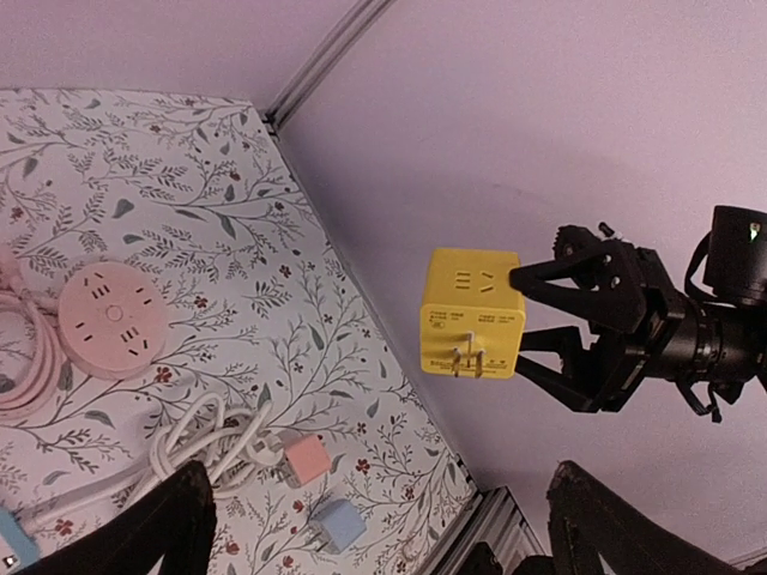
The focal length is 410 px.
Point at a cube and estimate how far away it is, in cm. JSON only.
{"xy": [472, 314], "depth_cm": 22.3}
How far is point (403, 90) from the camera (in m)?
0.55
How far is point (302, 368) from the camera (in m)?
0.44
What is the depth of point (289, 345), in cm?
44.4
